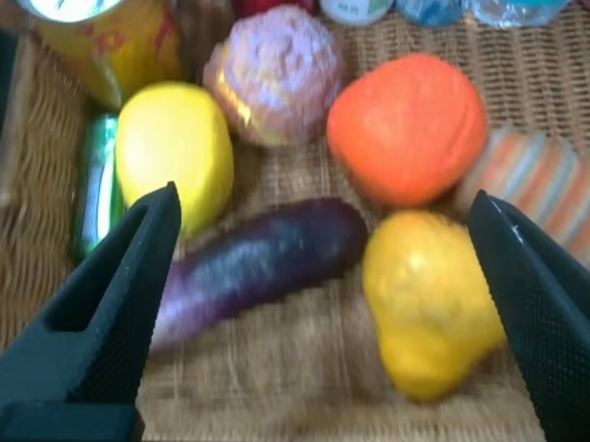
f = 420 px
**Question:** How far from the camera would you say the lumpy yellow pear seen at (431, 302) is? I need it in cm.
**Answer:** 17.3 cm

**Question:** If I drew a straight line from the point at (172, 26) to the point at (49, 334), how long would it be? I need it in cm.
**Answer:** 18.3 cm

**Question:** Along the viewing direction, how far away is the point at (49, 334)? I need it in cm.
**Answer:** 7.7 cm

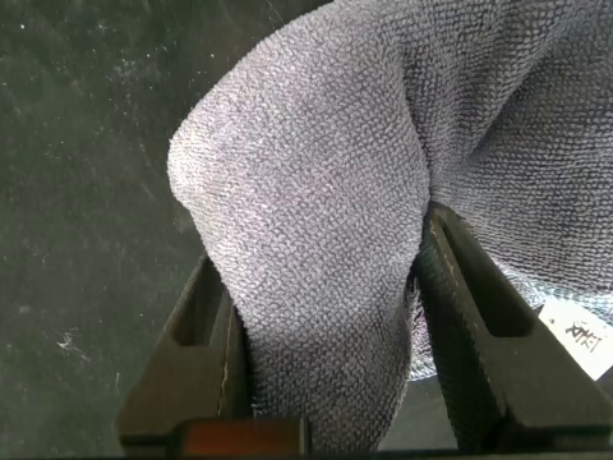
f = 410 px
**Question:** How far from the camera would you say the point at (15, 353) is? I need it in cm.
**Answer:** 12.1 cm

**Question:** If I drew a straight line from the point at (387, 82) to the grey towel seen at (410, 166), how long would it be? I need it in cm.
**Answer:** 1.8 cm

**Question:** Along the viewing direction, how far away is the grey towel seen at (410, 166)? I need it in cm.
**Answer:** 8.7 cm

